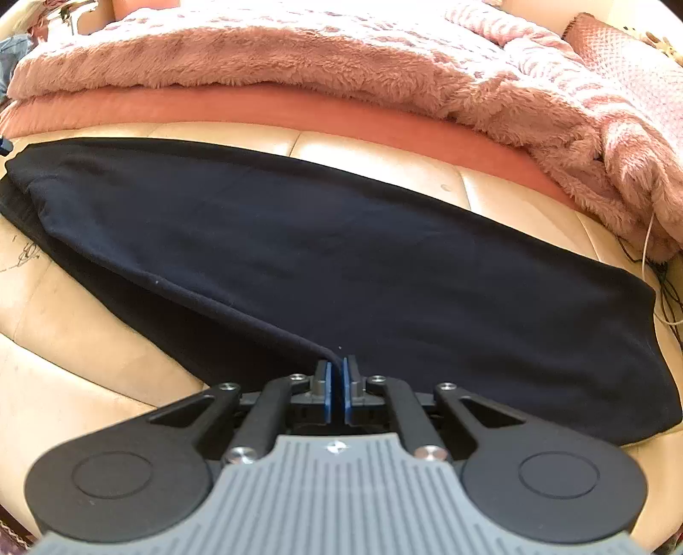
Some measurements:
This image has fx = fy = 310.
Q: Between the point at (453, 313) and the point at (194, 98), how much farther out is the latter?
A: 18.6 cm
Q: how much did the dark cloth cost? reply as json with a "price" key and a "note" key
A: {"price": null, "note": "can't tell the price from the photo"}
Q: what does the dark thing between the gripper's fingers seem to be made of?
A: it seems to be made of soft woven fabric.
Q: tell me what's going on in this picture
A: a gripper is at a long piece of dark cloth spread over a cream padded surface, with pink bedding behind it.
